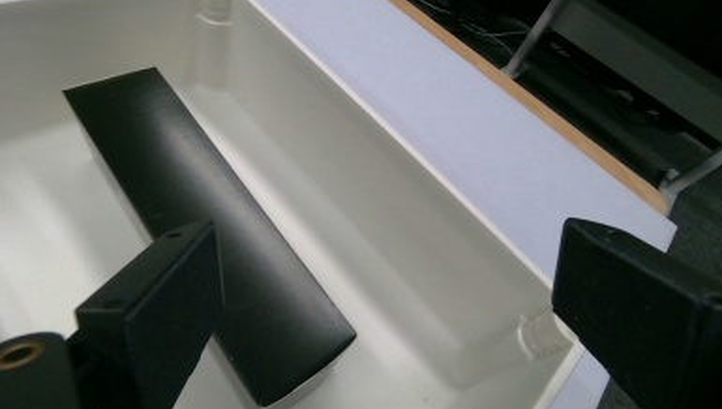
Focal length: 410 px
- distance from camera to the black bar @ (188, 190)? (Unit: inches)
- 7.4 in.
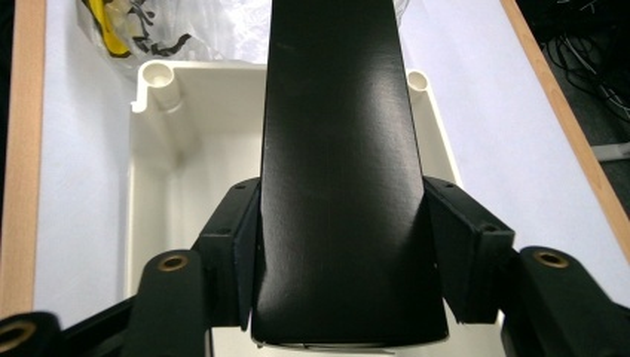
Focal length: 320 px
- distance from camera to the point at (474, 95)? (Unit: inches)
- 14.2 in.
